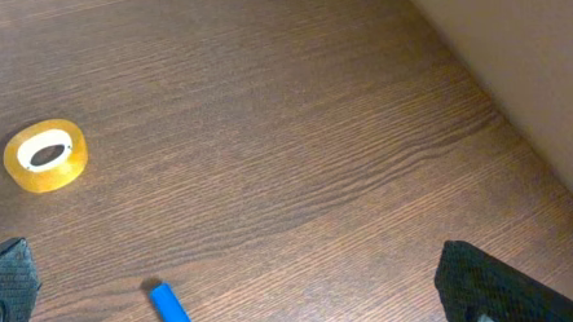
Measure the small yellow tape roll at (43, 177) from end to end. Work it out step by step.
Physical span ≈ 5.4 cm
Edges: (31, 125), (61, 186)
Apparent span = √((61 − 31)² + (186 − 125)²) = 68 px
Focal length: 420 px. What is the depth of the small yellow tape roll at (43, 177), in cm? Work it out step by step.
Depth = focal length × physical span ÷ apparent span = 420 × 5.4 ÷ 68 = 33.4 cm
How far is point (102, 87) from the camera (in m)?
0.376
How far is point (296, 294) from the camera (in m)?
0.313
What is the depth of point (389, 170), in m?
0.383
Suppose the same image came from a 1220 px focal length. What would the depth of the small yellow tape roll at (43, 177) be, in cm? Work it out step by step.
Depth = focal length × physical span ÷ apparent span = 1220 × 5.4 ÷ 68 = 96.9 cm
